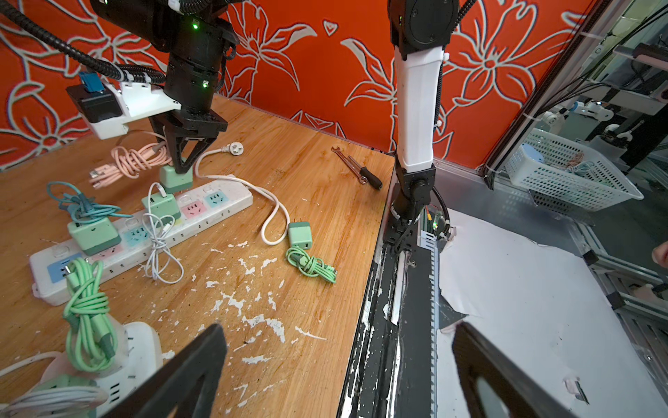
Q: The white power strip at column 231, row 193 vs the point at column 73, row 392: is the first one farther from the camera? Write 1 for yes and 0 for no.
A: 1
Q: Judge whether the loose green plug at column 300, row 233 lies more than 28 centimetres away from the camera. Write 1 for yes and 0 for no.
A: 1
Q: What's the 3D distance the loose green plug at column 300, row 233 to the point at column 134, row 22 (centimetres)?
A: approximately 34.3 centimetres
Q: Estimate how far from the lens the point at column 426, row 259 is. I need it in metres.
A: approximately 0.488 metres
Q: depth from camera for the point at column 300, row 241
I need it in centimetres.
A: approximately 43.0 centimetres
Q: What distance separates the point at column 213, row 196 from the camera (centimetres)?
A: approximately 45.8 centimetres
